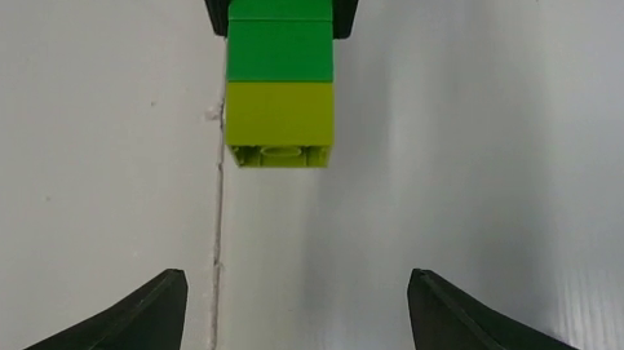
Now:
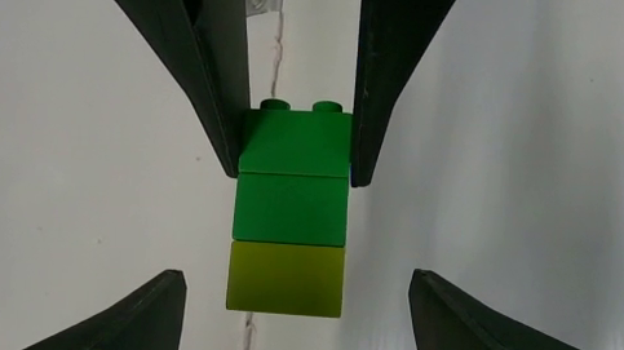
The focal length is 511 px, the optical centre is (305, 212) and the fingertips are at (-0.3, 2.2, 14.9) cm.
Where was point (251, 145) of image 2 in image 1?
out of view
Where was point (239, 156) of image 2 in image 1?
[228, 5]
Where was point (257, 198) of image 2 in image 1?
[248, 43]
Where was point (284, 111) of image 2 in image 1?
out of view
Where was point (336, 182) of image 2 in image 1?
[321, 26]
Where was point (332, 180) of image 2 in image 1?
[317, 23]
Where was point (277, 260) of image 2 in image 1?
[271, 97]
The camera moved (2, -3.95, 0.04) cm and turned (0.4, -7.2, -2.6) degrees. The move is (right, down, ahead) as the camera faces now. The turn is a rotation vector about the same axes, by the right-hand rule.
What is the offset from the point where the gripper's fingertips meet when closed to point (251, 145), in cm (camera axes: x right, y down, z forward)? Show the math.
Same point in image 1: out of view, so can't triangulate
Estimated depth ≈ 14.7 cm
Right of the camera = (x − centre x) × depth ÷ focal length = (251 − 305) × 14.7 ÷ 511 = -1.6 cm
Down from the camera = (y − centre y) × depth ÷ focal length = (145 − 212) × 14.7 ÷ 511 = -1.9 cm
Offset = (right, down, depth) − fingertips = (-1.6, -1.9, 14.7) − (-0.3, 2.2, 14.9) = (-1.3, -4.1, -0.2) cm
Is that point where the fingertips would close? no
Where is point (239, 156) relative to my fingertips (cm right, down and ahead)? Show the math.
Same point in image 1: (228, 5)
Lens distortion: small
Corrected for the turn = (228, 5) rotated by (-0.4, 7.2, 2.6) degrees = (302, 9)
Disparity in y = 9 − 156 = -147 px
Pixels from centre = 9 − 212 = -203 px
Depth = (focal length × move down − pixels from centre × move ahead) ÷ disparity = (511 × (-3.95) − (-203) × 0.04) ÷ (-147) = (-2018.45 − (-8.12)) ÷ (-147) = -2010.33 ÷ (-147) = 13.7 cm
Right of the camera = (x − centre x) × depth ÷ focal length = (239 − 305) × 13.7 ÷ 511 = -1.8 cm
Down from the camera = (y − centre y) × depth ÷ focal length = (156 − 212) × 13.7 ÷ 511 = -1.5 cm
Offset = (right, down, depth) − fingertips = (-1.8, -1.5, 13.7) − (-0.3, 2.2, 14.9) = (-1.5, -3.7, -1.2) cm
Is that point where the fingertips would close? no
